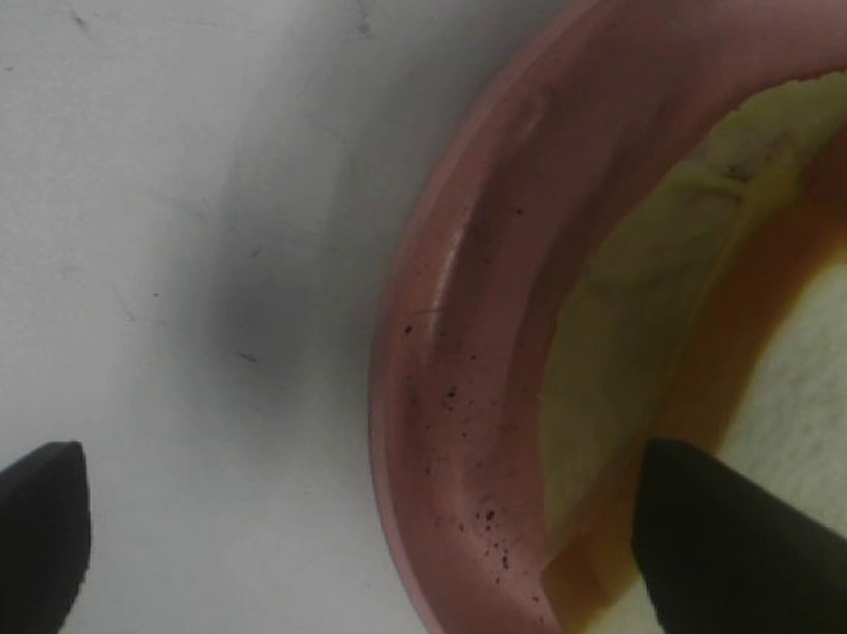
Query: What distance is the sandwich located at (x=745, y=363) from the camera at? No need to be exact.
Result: 14 cm
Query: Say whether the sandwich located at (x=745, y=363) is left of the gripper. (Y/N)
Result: N
